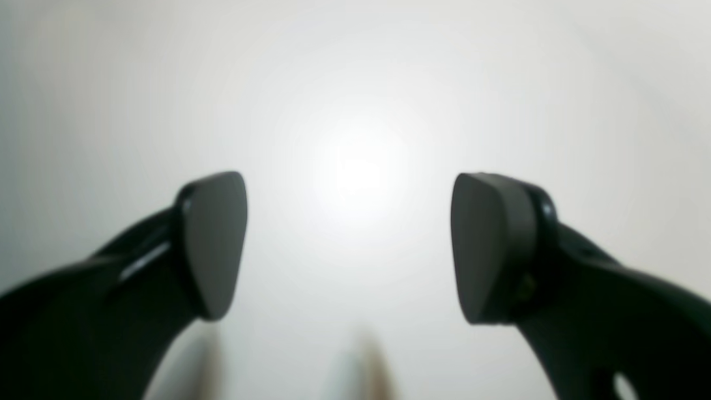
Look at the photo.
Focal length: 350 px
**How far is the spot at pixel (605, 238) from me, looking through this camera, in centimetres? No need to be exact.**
21 cm.

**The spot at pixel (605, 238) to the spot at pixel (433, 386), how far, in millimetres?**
139 mm.

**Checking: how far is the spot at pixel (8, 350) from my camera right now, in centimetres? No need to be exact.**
4 cm.

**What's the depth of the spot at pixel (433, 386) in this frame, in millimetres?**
170 mm.

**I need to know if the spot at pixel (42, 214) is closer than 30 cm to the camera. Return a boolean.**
True

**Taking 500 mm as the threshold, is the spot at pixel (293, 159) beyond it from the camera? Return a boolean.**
False

